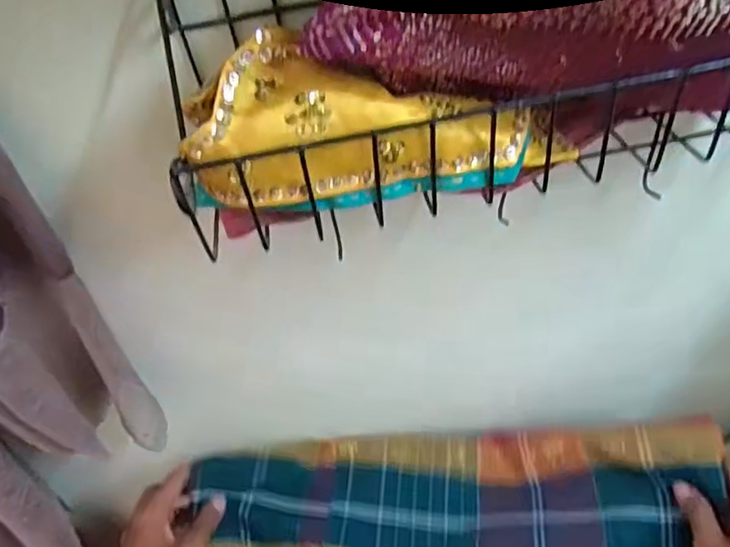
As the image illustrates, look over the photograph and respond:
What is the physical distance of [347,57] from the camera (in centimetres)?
22.6

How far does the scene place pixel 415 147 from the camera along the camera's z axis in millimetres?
245

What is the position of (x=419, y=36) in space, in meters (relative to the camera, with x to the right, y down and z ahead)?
(0.022, -0.096, 0.231)

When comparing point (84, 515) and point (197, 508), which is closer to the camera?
point (197, 508)

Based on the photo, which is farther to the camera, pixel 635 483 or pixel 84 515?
pixel 84 515

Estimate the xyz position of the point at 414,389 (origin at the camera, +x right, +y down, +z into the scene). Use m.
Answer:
(0.044, 0.104, 0.514)

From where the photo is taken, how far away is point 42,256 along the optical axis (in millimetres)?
346

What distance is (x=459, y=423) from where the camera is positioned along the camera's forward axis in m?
0.525

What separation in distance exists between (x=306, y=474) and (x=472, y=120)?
1.334 feet

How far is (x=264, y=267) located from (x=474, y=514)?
12.04 inches

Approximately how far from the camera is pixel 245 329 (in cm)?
46.4

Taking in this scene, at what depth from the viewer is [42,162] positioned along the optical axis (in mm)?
320

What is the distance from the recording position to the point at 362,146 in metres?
0.242

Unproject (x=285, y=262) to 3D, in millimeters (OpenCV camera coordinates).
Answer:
(-63, -9, 451)

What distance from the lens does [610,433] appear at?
0.512 metres

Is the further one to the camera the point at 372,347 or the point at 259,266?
the point at 372,347

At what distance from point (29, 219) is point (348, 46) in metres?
0.226

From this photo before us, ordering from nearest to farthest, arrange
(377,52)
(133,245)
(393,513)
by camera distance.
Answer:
(377,52) → (133,245) → (393,513)

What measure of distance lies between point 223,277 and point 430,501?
296 millimetres

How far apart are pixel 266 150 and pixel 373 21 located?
6.7 cm

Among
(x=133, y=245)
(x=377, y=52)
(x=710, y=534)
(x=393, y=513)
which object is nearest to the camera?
(x=377, y=52)

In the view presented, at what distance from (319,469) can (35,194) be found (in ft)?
1.161

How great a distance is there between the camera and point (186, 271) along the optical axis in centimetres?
42.1
